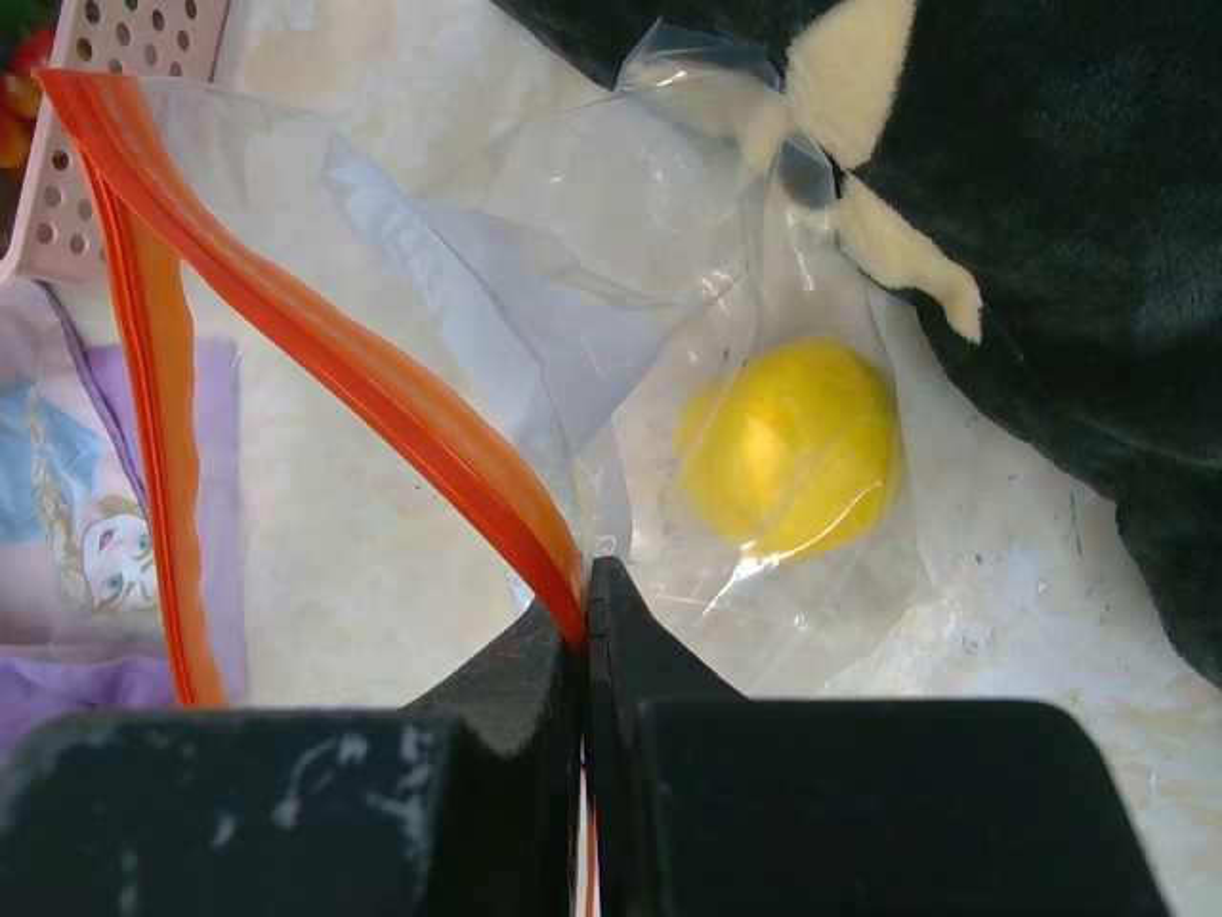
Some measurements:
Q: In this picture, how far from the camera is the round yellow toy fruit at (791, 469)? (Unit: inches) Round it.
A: 11 inches.
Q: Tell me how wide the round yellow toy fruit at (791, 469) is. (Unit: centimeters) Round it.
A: 9 centimeters.
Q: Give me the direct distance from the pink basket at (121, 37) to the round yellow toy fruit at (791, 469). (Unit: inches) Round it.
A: 13 inches.
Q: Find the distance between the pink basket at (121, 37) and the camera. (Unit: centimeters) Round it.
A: 31 centimeters.
